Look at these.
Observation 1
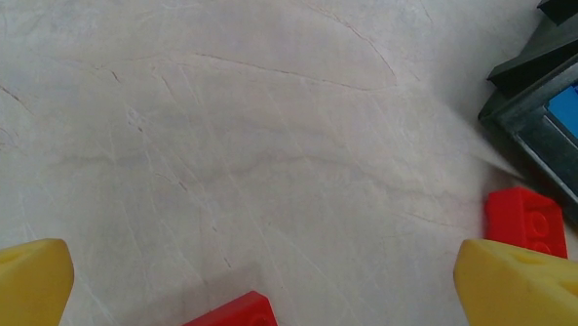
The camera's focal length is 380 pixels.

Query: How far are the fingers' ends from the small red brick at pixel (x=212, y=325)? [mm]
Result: 70
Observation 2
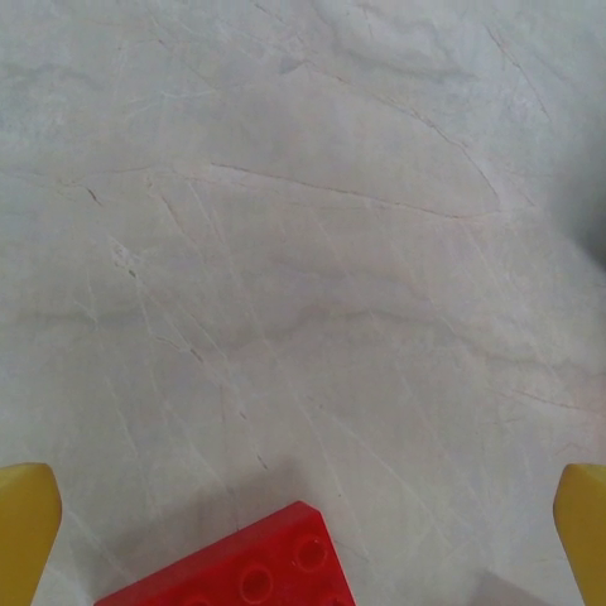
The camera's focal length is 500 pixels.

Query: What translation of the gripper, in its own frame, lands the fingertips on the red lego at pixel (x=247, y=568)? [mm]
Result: left: 15 / down: 43 / forward: 16
